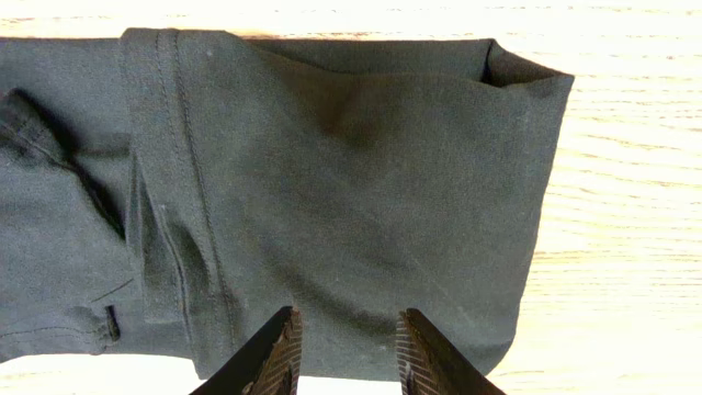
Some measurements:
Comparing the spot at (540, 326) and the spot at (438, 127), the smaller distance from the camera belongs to the spot at (438, 127).
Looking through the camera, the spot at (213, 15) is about 5.9 inches away.
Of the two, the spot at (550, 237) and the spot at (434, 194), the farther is the spot at (550, 237).
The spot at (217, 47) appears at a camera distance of 5.4 inches.
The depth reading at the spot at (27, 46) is 6.0 inches.
